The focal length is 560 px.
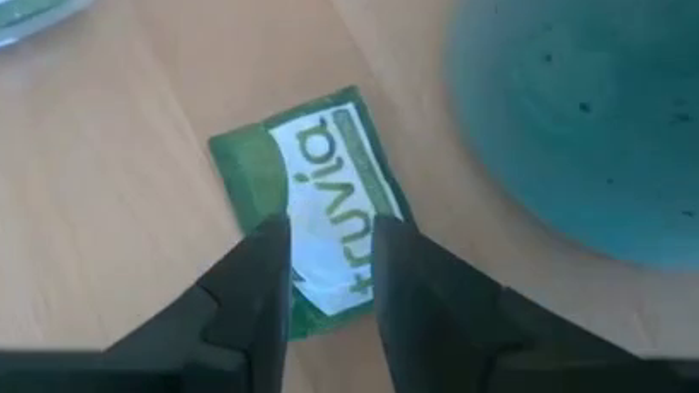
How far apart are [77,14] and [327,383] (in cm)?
11.2

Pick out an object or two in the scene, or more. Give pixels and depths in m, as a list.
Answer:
- packet (328, 275): 0.128 m
- teal mug (657, 53): 0.072 m

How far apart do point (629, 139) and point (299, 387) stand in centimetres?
8.0

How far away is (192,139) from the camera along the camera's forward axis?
0.133 meters

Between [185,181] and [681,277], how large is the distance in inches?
4.60

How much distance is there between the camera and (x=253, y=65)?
14.0 cm

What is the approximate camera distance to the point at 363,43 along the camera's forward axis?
145mm

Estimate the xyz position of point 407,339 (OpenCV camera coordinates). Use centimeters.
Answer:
(0.8, 2.1, 8.7)

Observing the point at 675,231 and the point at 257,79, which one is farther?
the point at 257,79

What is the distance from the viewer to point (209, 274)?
0.077 m

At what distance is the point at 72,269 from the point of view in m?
0.122

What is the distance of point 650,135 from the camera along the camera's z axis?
0.277 feet

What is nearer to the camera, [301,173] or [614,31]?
[614,31]

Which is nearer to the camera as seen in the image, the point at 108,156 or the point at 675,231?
the point at 675,231

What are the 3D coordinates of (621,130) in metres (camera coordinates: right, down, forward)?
(0.040, -0.010, 0.088)

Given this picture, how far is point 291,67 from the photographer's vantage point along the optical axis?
0.141m

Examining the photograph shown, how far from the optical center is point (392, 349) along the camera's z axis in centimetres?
9.5

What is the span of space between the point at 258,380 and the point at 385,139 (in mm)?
83
